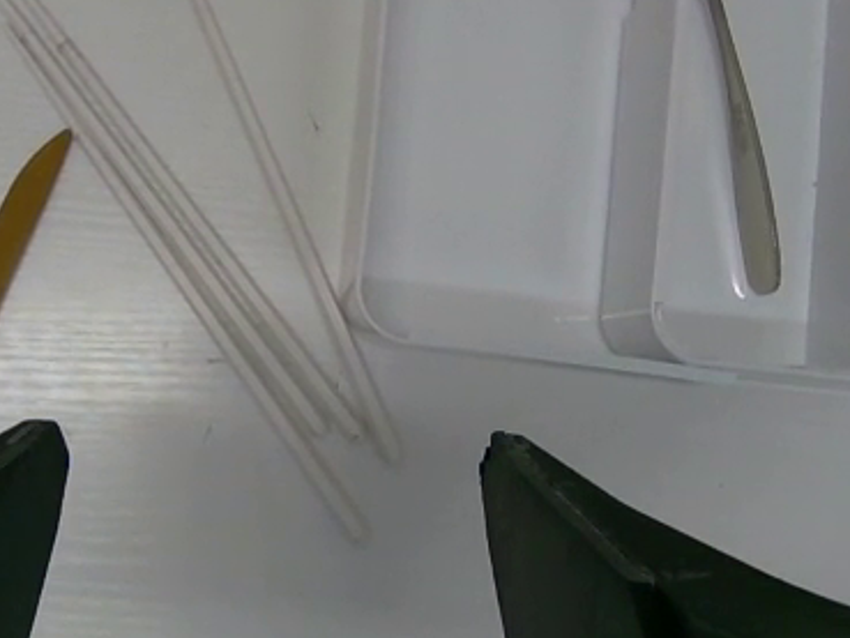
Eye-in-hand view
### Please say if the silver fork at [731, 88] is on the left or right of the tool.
right

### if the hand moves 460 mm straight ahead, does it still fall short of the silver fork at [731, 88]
No.

